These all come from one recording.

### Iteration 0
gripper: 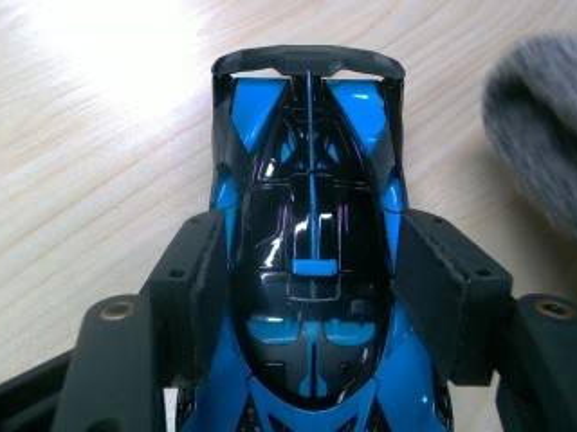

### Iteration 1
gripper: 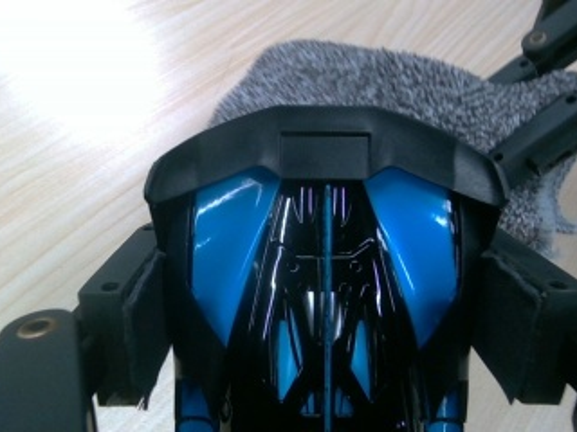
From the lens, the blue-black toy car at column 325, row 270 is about 7.7 cm away.
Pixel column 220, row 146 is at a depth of 7.6 cm.
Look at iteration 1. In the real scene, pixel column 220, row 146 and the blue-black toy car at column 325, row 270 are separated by 3.2 cm, point to point.
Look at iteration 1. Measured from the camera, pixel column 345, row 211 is 7.6 cm away.
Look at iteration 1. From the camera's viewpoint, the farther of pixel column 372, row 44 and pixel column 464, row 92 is pixel column 372, row 44.
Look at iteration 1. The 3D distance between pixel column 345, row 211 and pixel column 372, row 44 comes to 27.0 cm.
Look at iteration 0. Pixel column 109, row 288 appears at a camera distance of 13.0 cm.
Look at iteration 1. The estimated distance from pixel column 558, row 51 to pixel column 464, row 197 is 10.7 cm.
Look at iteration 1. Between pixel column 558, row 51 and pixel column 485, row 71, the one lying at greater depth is pixel column 485, row 71.
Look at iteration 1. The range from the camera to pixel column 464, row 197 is 7.6 cm.
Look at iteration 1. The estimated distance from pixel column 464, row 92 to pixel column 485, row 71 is 18.5 cm.
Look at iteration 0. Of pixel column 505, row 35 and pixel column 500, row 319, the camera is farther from pixel column 505, row 35.
